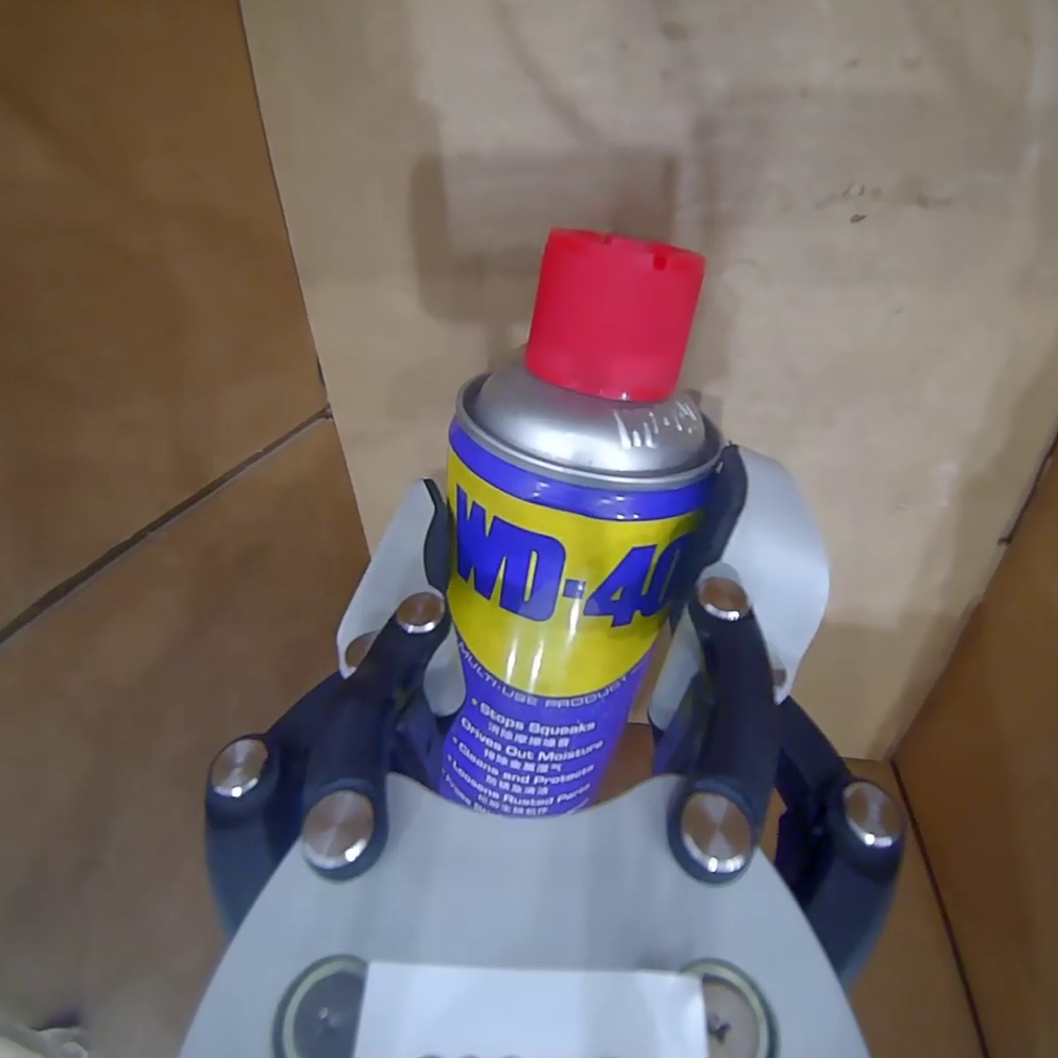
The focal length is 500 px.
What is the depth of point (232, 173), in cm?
12.0
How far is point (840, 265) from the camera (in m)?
0.118
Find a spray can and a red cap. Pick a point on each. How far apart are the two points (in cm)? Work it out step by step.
Spray can: at (579, 480), depth ≈ 8.8 cm
Red cap: at (615, 304), depth ≈ 8.4 cm
Gap across the image ≈ 3.1 cm
Depth gap = 8.8 − 8.4 = 0.4 cm
Straight-line distance = √(gap across the image² + depth gap²) = √(3.1² + 0.4²) = 3.1 cm
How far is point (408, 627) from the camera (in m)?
0.083
